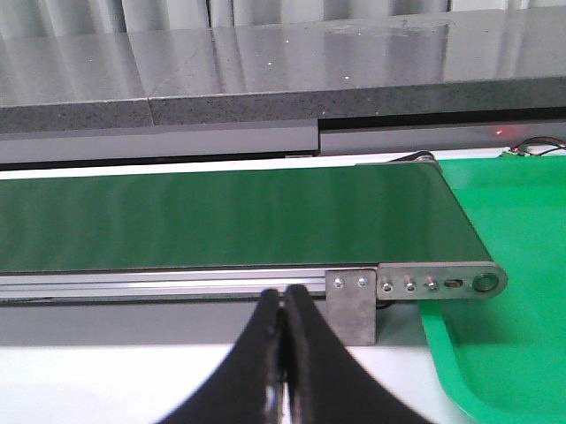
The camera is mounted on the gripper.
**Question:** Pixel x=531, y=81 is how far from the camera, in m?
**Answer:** 0.533

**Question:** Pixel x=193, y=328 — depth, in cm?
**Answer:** 34.6

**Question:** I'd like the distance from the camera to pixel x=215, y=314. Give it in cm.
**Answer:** 35.7

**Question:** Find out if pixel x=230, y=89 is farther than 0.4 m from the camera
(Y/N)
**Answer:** Y.

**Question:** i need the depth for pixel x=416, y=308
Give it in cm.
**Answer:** 34.7

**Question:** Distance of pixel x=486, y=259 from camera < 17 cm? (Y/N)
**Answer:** N.

